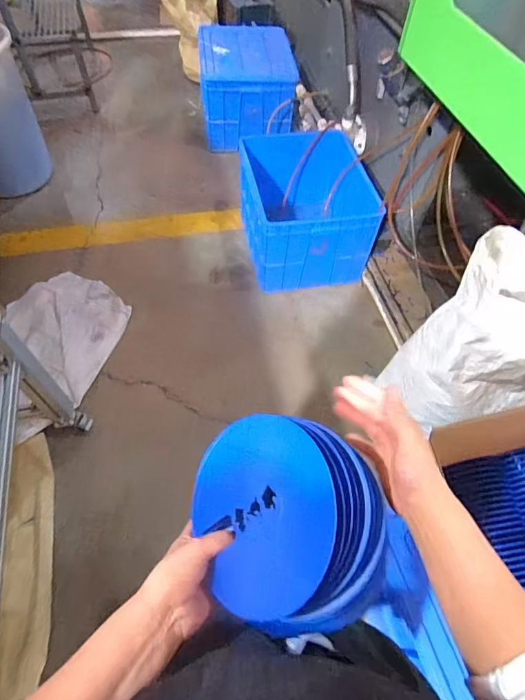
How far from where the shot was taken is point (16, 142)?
1900mm

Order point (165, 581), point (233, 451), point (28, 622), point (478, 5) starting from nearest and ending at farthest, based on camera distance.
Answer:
1. point (165, 581)
2. point (233, 451)
3. point (478, 5)
4. point (28, 622)

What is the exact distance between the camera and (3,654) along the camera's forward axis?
3.558 ft

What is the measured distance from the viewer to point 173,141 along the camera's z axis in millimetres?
2363

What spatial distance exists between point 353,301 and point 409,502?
146.7 centimetres

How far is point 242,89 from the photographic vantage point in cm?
211.6

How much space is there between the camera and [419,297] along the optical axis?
1800 mm

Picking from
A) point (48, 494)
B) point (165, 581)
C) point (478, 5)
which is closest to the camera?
point (165, 581)

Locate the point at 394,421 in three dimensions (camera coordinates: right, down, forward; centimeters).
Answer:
(12.6, 6.9, 39.3)

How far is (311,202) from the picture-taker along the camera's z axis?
206.7 cm

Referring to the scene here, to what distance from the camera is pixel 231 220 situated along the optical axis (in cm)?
211.1

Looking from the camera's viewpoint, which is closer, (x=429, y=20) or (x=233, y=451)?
(x=233, y=451)

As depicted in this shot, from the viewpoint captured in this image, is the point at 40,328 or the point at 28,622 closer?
the point at 28,622

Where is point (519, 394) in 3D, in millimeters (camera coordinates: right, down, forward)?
(627, 109, 1003)

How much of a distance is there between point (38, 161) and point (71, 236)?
1.611 ft

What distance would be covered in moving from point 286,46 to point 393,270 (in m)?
1.411

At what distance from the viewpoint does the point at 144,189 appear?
215.0cm

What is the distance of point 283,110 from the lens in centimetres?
226.0

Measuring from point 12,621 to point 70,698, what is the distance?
3.726 feet

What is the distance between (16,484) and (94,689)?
123.8 centimetres

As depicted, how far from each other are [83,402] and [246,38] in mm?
2185

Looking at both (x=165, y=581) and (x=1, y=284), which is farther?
(x=1, y=284)

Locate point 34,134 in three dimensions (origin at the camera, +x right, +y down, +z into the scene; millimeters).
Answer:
(-1109, -1049, 1992)
